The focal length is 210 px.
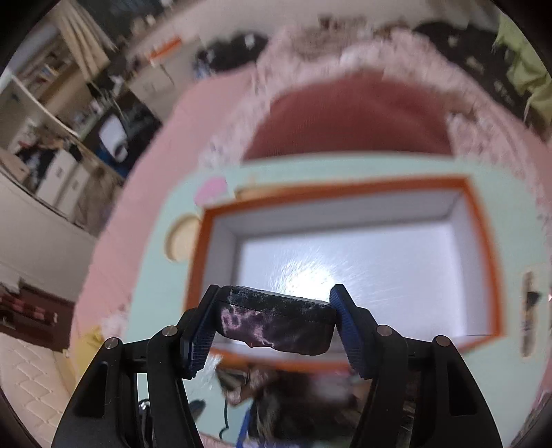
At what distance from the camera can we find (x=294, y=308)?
94mm

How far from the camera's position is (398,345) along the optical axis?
6.0cm

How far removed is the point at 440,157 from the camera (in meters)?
0.196

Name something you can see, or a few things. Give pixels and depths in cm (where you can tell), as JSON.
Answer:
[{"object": "dark pouch", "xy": [276, 325], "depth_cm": 9.1}, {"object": "orange box", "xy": [483, 220]}]

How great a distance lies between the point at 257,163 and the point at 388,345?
0.279 meters

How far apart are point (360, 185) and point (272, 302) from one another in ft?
0.367

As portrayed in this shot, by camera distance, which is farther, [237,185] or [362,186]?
[237,185]

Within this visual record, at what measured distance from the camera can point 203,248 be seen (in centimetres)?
19.2

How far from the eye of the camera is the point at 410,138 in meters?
0.218

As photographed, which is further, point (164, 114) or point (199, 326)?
point (164, 114)

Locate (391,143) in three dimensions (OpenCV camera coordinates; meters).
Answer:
(0.146, -0.116, 0.224)

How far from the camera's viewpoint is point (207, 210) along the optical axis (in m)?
0.196

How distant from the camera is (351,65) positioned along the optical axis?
1.067 feet

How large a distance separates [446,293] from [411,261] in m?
0.050

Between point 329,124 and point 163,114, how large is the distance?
1403mm

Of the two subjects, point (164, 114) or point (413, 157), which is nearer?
point (413, 157)

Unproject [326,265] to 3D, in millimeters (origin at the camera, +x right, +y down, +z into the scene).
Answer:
(49, 30, 198)

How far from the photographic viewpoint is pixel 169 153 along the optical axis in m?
0.704
